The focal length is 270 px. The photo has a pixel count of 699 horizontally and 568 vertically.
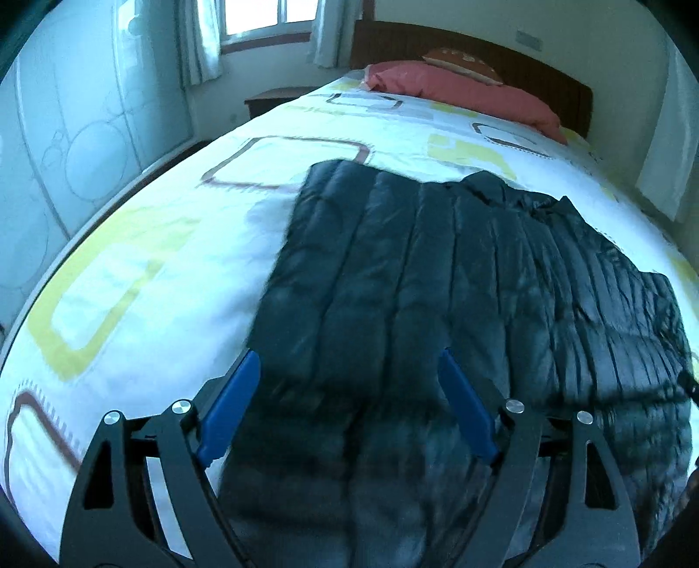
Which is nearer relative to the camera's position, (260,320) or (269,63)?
(260,320)

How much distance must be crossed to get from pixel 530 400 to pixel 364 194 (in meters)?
0.191

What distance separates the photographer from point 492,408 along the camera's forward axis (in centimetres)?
6.9

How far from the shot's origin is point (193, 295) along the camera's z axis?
0.195 m

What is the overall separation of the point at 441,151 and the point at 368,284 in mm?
392

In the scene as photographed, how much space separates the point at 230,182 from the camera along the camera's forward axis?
325 mm

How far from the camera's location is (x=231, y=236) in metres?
0.245

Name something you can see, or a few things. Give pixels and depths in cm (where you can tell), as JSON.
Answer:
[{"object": "nightstand", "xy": [280, 96], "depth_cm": 112.4}, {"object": "bed cover", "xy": [153, 271], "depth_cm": 21.0}, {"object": "pale wardrobe", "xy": [66, 153]}, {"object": "black quilted puffer jacket", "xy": [437, 271], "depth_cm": 16.9}]

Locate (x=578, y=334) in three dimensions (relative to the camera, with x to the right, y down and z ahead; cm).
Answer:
(16.4, 3.6, 13.8)

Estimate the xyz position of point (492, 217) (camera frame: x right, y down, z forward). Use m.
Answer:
(0.129, -0.060, 0.213)

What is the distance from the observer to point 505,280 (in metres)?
0.168

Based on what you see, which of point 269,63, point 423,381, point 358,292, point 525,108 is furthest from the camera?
point 269,63

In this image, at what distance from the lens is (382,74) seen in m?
0.844

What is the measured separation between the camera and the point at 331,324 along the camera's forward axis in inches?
5.85

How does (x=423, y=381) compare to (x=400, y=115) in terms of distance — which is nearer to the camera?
(x=423, y=381)

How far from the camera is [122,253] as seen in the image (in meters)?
0.226

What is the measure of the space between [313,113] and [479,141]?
40.6cm

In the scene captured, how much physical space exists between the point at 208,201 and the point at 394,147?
1.042 ft
